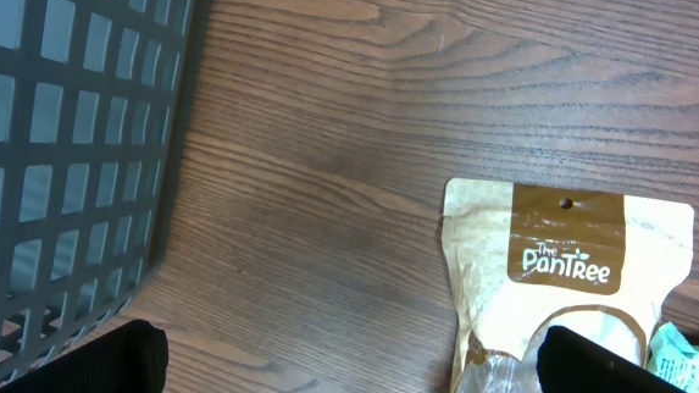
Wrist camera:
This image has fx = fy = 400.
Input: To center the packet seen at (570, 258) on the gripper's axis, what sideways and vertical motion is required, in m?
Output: 0.139m right; 0.067m down
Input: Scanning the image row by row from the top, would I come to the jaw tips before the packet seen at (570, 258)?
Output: no
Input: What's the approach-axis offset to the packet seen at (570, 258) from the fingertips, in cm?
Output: about 13.6cm
